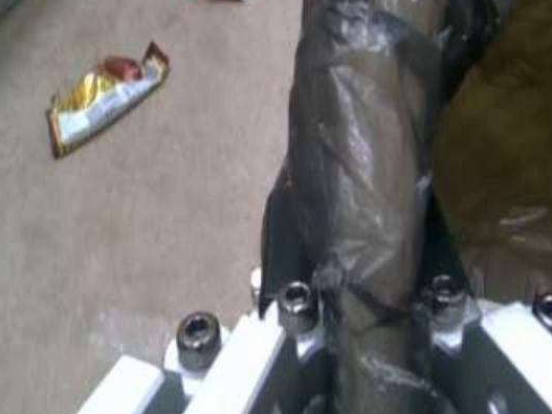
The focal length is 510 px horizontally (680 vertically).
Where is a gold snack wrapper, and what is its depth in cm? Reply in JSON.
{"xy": [118, 84], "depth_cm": 70.3}
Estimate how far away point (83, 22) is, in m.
0.831
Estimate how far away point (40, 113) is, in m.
0.704
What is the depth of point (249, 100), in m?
0.749
